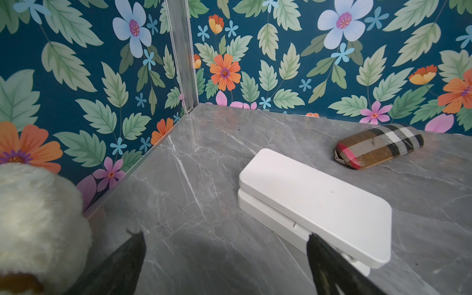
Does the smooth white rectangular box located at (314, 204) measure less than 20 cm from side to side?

yes

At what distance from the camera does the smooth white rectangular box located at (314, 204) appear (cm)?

Roughly 16 cm from the viewpoint.

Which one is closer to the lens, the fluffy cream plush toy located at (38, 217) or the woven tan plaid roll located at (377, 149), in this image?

Should be the fluffy cream plush toy.

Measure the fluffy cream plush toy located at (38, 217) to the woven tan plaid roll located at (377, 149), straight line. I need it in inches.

Straight line: 16 in.

